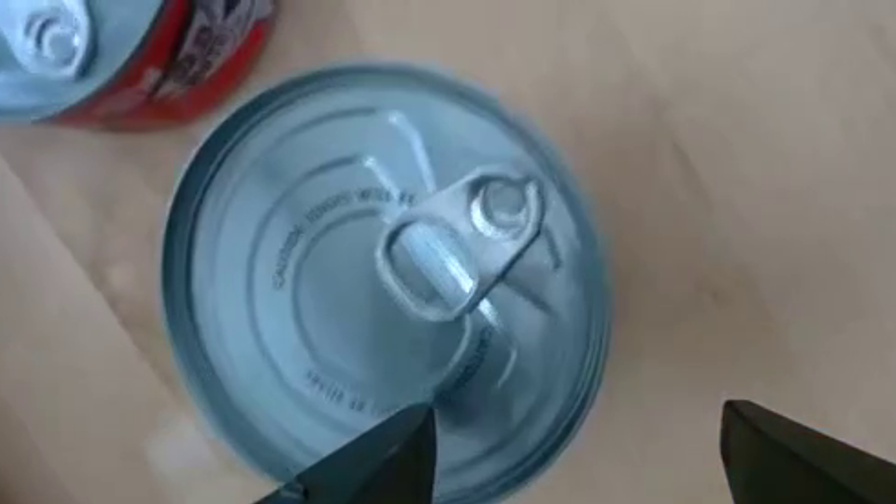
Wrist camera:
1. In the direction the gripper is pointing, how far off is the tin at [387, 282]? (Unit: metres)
0.008
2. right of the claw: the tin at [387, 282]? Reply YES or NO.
NO
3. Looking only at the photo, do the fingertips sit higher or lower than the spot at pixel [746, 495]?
higher
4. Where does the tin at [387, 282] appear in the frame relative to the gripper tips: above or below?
above
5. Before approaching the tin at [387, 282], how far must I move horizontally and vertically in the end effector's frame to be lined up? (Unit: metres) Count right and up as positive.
[-0.035, 0.026]
